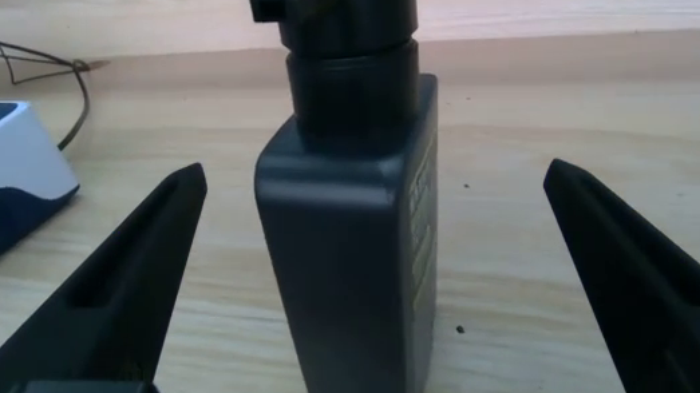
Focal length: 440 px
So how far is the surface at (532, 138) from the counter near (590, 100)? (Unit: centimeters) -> 6.9
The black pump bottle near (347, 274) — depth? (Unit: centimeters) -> 10.0
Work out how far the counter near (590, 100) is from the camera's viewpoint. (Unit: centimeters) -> 31.3
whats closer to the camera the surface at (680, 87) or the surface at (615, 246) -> surface at (615, 246)
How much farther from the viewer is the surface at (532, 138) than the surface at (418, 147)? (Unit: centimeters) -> 18.9
